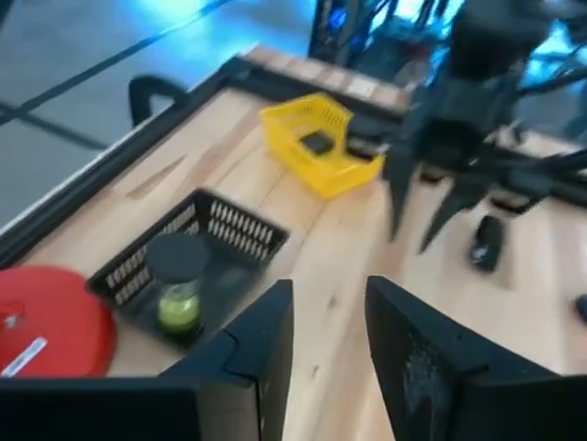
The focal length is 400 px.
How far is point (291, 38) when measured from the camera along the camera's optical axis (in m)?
3.00

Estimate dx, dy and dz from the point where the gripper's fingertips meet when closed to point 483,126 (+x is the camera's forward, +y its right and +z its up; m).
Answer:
(0.199, 0.138, 0.094)

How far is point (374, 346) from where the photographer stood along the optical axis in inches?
3.75

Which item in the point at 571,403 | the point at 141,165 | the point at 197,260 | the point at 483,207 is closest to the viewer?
the point at 571,403

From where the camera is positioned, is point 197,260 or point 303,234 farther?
point 303,234

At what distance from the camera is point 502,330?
410mm

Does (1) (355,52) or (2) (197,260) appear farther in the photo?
(1) (355,52)

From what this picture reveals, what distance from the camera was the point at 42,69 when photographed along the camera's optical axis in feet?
7.38

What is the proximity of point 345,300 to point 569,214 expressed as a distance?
1.268 feet

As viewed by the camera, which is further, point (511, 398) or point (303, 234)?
point (303, 234)

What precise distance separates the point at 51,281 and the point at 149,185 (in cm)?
17.3

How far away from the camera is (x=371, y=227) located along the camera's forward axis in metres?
0.49

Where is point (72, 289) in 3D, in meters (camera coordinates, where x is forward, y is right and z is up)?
(0.346, -0.193, -0.061)

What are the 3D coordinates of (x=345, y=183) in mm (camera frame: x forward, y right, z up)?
(510, 67, 48)

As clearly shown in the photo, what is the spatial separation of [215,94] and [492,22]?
463 millimetres

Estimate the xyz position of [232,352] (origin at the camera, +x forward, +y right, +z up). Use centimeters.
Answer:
(6.5, -1.0, -2.2)

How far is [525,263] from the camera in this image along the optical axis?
483mm

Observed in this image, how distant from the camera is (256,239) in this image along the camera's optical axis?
1.355 ft

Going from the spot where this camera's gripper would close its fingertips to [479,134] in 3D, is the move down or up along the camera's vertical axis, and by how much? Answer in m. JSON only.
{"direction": "up", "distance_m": 0.090}

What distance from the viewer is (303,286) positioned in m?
0.42

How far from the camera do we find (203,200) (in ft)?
1.37

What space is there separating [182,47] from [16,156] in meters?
1.36

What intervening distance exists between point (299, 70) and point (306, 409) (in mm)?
612

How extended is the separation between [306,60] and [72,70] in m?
2.05

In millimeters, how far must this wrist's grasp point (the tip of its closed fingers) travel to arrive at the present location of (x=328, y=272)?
327

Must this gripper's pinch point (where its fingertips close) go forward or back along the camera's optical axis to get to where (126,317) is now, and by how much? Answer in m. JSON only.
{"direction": "forward", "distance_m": 0.212}

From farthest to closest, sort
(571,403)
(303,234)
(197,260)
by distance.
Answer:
(303,234) → (197,260) → (571,403)
